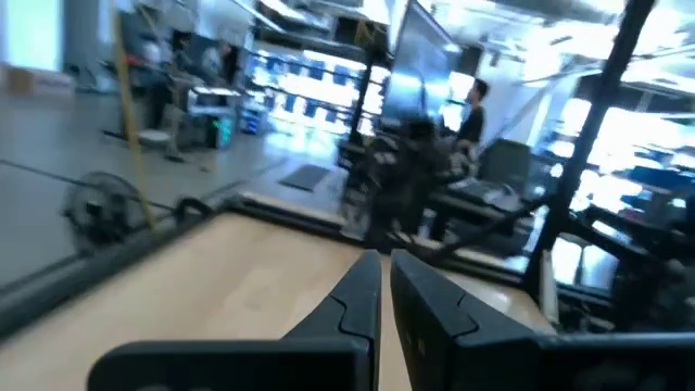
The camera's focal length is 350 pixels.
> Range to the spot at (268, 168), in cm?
The depth is 459.6 cm.
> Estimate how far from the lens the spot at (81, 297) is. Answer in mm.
Around 454 mm.
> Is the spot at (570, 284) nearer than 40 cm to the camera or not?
No
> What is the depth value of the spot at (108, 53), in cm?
Estimated at 493.6 cm.
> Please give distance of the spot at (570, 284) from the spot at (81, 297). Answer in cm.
~97.7 cm
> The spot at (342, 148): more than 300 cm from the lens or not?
No
